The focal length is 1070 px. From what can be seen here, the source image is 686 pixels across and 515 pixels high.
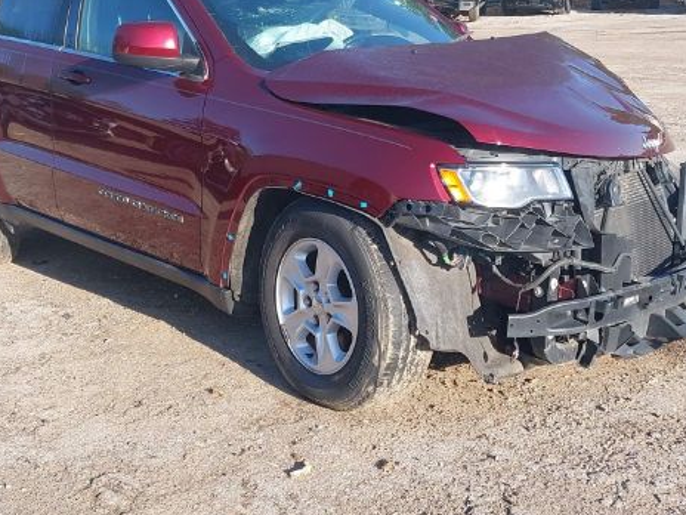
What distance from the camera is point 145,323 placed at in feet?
18.2

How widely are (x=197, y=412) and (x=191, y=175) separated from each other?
3.37 feet

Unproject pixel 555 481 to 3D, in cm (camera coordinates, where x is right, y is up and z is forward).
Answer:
(73, -77, 380)

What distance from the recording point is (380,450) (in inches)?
159

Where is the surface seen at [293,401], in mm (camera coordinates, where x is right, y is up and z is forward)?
(-208, -601, 4496)

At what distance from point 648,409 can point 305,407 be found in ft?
4.49

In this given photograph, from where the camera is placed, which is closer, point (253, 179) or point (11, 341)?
point (253, 179)

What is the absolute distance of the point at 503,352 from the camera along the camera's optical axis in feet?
13.5

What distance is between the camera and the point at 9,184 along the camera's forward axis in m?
5.97

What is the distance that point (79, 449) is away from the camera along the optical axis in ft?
13.5

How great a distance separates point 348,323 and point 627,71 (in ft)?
41.3

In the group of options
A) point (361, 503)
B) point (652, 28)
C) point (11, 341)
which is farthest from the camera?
point (652, 28)

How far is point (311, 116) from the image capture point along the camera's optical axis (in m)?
4.20

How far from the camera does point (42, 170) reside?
5.63 metres

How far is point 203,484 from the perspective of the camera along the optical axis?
382 cm

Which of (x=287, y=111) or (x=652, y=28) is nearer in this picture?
(x=287, y=111)

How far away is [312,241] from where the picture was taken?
4.25 metres

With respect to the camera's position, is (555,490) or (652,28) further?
(652,28)

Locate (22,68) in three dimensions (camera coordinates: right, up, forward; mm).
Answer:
(-1722, 1014, 5647)

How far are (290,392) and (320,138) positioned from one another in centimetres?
113

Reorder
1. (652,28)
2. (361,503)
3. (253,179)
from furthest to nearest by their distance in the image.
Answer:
(652,28) → (253,179) → (361,503)

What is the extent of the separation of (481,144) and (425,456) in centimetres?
116

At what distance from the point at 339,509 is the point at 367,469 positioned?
298 millimetres
